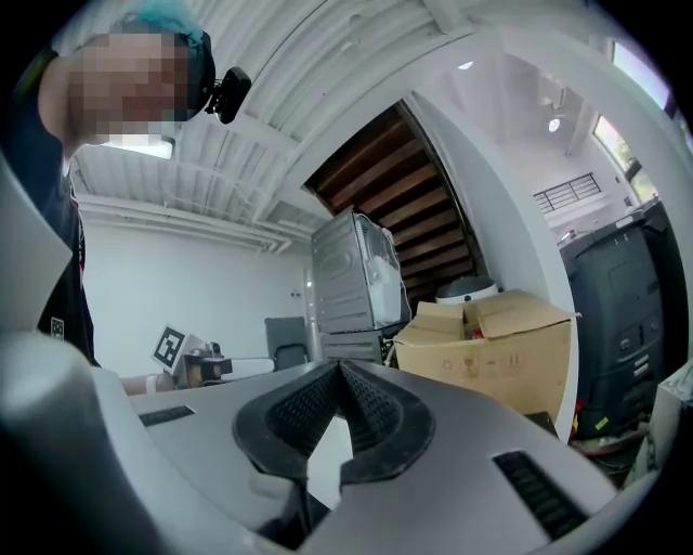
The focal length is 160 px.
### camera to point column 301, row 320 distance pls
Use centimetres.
Approximately 242.1 centimetres

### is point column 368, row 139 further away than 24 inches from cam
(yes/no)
Yes

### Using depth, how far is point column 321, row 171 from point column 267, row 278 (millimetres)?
Approximately 1683 millimetres

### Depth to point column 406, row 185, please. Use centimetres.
Approximately 147.0 centimetres

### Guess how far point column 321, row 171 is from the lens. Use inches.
Approximately 64.0 inches

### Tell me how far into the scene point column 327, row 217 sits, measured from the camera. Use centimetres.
Approximately 208.1 centimetres

